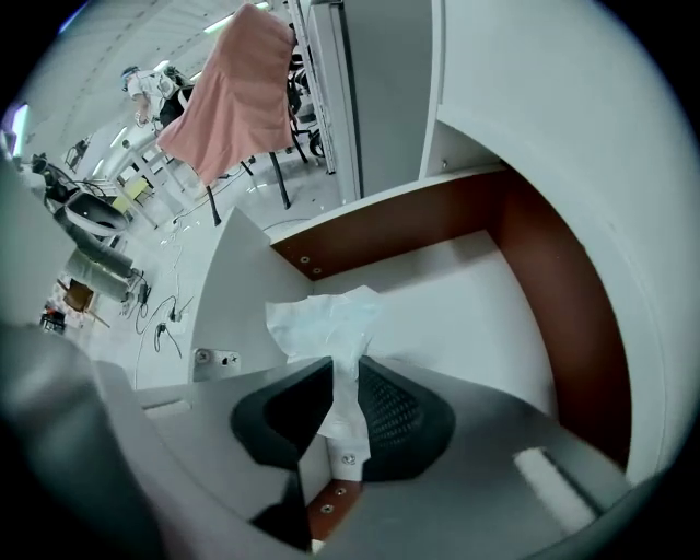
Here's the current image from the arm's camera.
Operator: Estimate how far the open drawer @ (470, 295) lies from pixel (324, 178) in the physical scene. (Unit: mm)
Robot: 1045 mm
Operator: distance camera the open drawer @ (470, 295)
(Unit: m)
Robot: 0.177 m
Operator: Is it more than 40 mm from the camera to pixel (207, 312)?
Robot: yes
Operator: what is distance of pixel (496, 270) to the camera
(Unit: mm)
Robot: 175 mm
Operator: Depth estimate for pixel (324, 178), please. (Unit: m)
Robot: 0.938 m
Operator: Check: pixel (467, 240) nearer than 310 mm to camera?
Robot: yes
